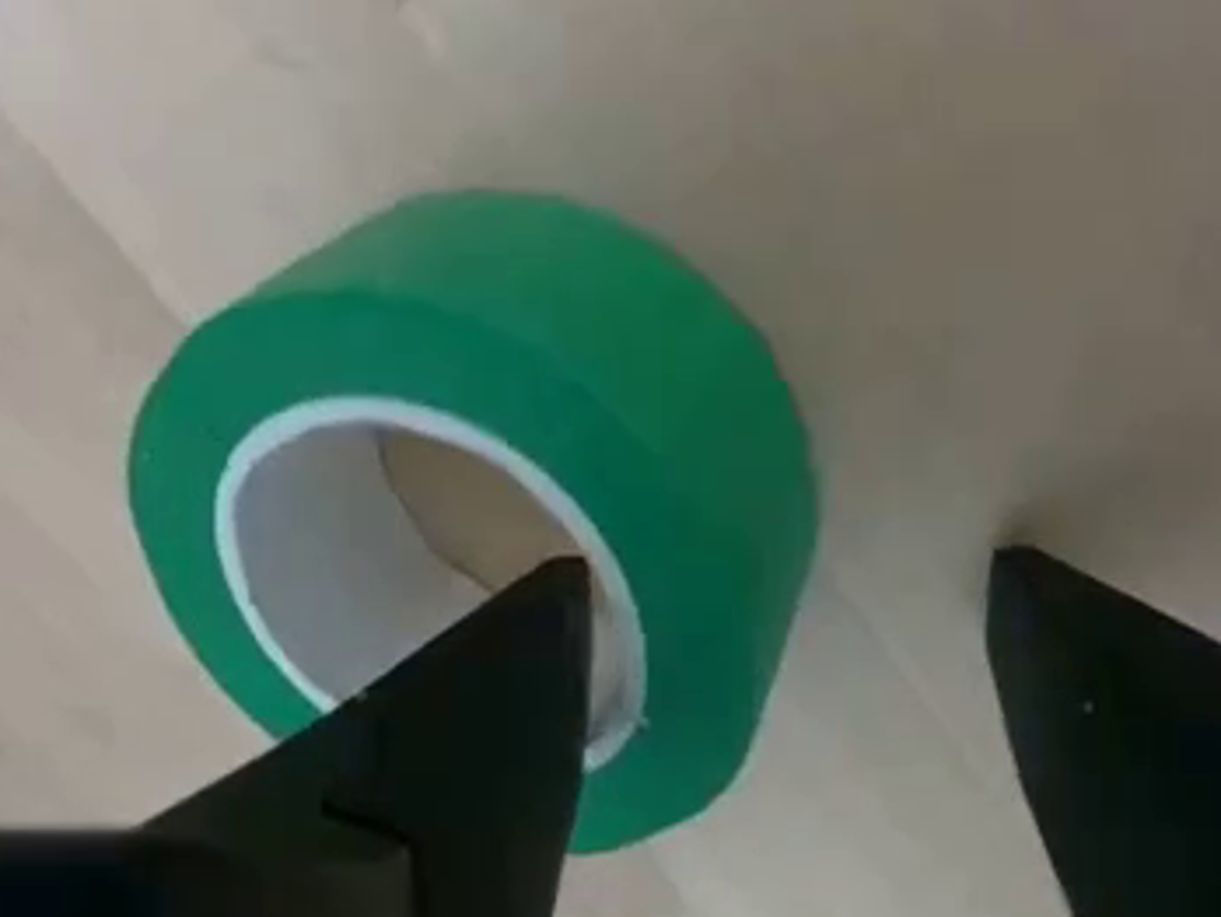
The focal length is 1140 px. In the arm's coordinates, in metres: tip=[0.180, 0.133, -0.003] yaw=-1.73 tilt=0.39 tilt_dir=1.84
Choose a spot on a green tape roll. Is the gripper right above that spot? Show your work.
Green tape roll: at (491, 327)
Spot straight below the gripper: (789, 594)
Error right in the picture ≈ -0.020 m
Error up in the picture ≈ 0.032 m
Picture right, in the arm's axes = (cos(yaw), sin(yaw)) = (cos(-1.73), sin(-1.73)) = (-0.159, -0.987)
Picture up, in the arm's axes = (-sin(yaw), cos(yaw)) = (0.987, -0.159)
Move = error right × picture right + error up × picture up = -0.020 × (-0.159, -0.987) + 0.032 × (0.987, -0.159) = (0.035, 0.015) m
Goal = tip + move = (0.180, 0.133) + (0.035, 0.015) = (0.215, 0.148) m
Distance to move = √(0.035² + 0.015²) = 0.038 m
Lined up (within 0.02 m)? 0.038 ≥ 0.02, so no
